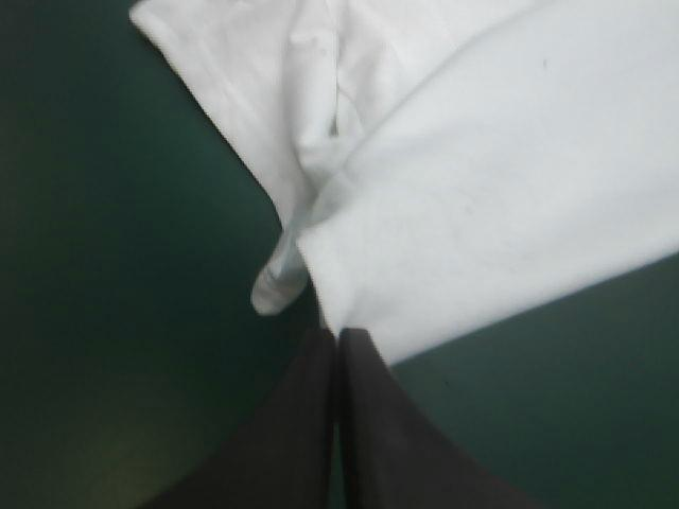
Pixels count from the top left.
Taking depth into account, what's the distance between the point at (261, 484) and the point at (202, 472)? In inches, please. About 0.3 in.
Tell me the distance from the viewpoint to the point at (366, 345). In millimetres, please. About 107 mm.
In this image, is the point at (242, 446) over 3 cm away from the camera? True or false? True.
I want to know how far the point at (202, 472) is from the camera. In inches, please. About 2.6 in.
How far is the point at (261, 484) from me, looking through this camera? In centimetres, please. About 6.3 cm.
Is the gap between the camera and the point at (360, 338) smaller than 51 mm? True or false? False.
